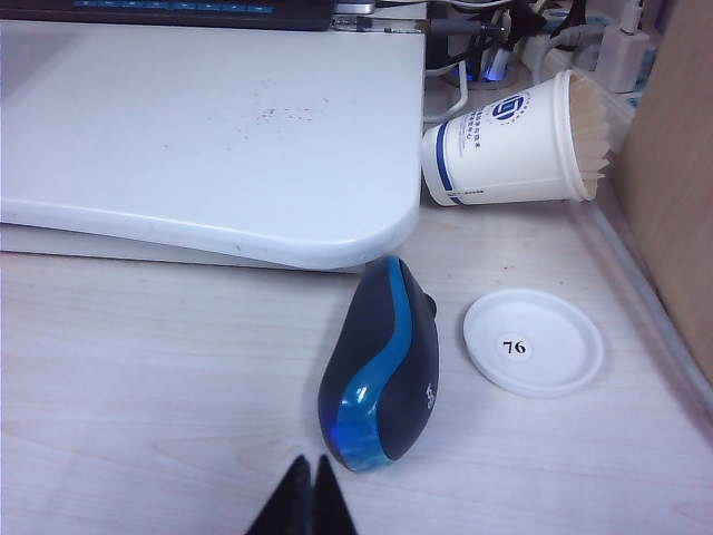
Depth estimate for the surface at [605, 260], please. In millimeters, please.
311

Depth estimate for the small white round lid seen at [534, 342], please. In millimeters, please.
262

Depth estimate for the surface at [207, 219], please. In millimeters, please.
256

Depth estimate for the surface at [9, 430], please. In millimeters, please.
234

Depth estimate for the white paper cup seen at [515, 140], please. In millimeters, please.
286

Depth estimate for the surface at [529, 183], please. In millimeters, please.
294

